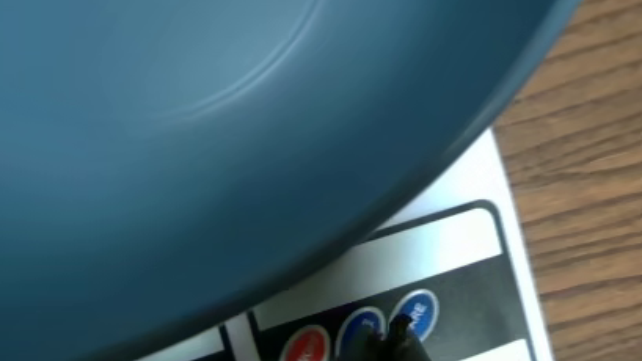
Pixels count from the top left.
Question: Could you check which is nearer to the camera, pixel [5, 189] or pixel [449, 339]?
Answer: pixel [5, 189]

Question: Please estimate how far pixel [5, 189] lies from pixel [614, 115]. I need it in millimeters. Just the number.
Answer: 162

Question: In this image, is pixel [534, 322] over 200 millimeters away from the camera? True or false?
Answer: False.

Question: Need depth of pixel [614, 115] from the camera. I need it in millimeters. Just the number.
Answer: 152

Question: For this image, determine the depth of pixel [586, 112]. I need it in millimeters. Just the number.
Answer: 152

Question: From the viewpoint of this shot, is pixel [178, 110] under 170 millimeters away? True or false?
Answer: True.

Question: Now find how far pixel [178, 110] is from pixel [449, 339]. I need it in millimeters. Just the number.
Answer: 87

